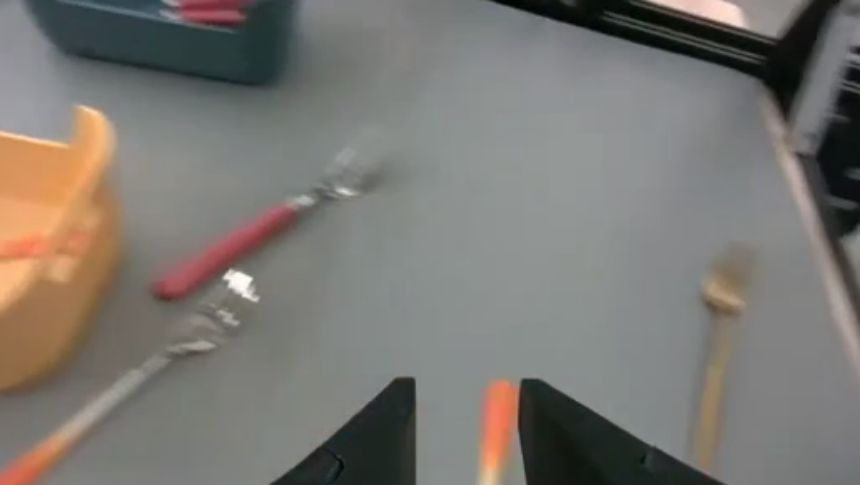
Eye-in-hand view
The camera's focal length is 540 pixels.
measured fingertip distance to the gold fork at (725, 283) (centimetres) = 35.2
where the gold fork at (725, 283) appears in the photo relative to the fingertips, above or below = above
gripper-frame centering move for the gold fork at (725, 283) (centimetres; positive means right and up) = (20.9, -6.2)
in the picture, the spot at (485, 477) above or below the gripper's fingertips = below
